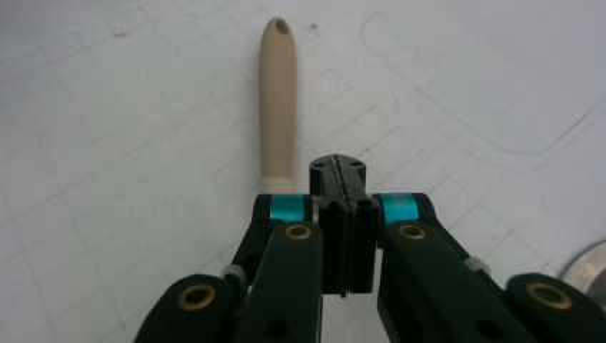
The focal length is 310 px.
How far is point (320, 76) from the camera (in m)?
0.20
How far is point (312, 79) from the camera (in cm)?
19.8
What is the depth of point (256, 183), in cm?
16.3
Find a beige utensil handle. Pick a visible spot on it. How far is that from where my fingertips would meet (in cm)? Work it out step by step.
Where the fingertips would meet: pixel (327, 189), depth ≈ 11.2 cm
Beige utensil handle: pixel (276, 55), depth ≈ 19.5 cm
Forward = object depth - fingertip depth = 19.5 - 11.2 = 8.3 cm
Right of the fingertips ≈ -2.5 cm
Down from the fingertips ≈ -7.9 cm
Straight-line distance = sqrt(forward^2 + right^2 + down^2) = sqrt(8.3^2 + (-2.5)^2 + (-7.9)^2) = 11.7 cm
